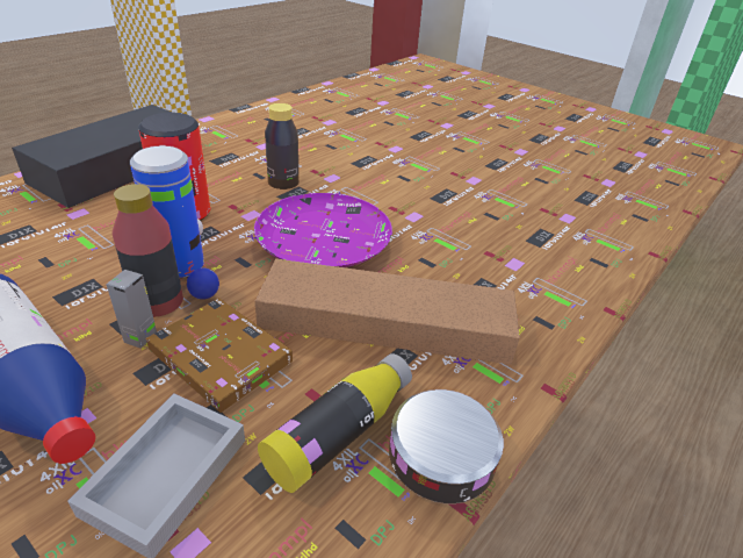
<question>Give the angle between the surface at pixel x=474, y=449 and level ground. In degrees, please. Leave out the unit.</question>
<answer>0</answer>
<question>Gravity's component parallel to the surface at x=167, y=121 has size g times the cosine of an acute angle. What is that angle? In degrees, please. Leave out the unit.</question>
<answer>90</answer>
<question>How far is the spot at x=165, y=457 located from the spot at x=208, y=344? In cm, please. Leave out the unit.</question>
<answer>11</answer>
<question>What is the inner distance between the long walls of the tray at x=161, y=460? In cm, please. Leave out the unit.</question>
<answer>5</answer>
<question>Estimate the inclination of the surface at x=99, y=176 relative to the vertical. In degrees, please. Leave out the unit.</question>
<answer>0</answer>
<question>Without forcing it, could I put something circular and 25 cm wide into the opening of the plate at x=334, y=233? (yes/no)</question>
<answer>no</answer>
